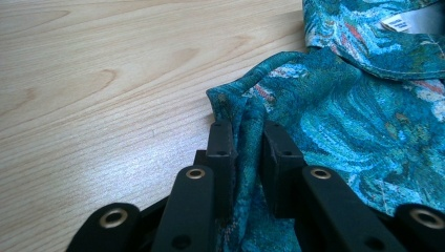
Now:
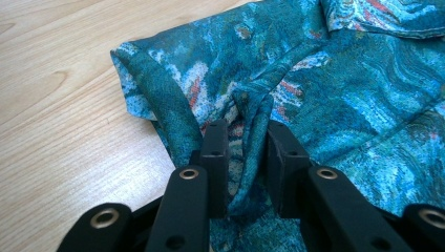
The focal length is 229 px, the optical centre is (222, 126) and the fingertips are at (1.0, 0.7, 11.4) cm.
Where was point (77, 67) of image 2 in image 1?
[127, 69]
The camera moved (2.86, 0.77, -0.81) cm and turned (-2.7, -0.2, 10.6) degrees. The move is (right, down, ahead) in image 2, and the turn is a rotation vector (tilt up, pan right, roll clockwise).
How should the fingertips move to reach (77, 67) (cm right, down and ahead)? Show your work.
In image 1: (127, 69)
Lens distortion: small
Without the rotation = (127, 69) rotated by (2.7, 0.2, -10.6) degrees = (117, 76)
Parallax in x = 117 - 77 = 40 px
Pixels from centre = 117 - 222 = -105 px
Depth = (focal length · move right - pixels from centre · move ahead) / parallax = (229 · 2.86 - (-105) · (-0.81)) / 40 = (654.94 - 85.05) / 40 = 569.89 / 40 = 14.2 cm
Right of the camera ≈ -9.2 cm
Down from the camera ≈ -3.7 cm
Offset = (right, down, depth) - fingertips = (-9.2, -3.7, 14.2) - (1.0, 0.7, 11.4) = (-10.2, -4.4, 2.8) cm
Between the fingers? no
